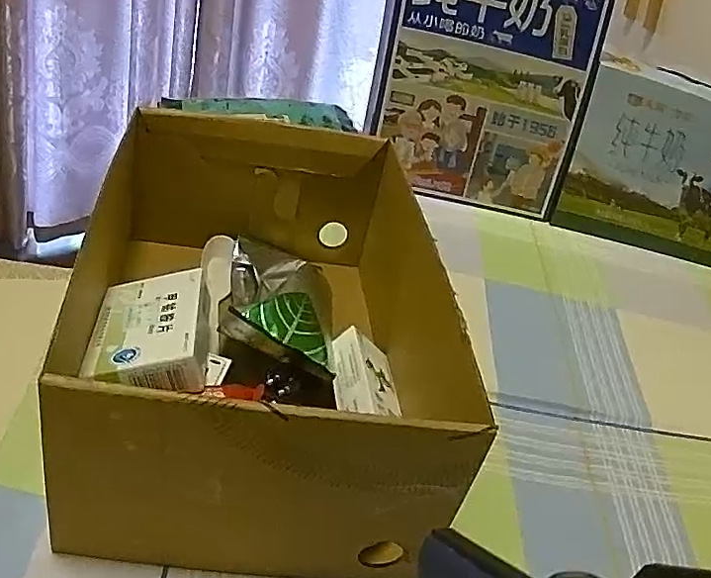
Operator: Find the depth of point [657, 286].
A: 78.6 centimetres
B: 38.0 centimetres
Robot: A
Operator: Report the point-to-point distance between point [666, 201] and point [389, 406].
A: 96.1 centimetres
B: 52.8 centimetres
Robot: B
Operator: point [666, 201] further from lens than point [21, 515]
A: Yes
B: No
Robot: A
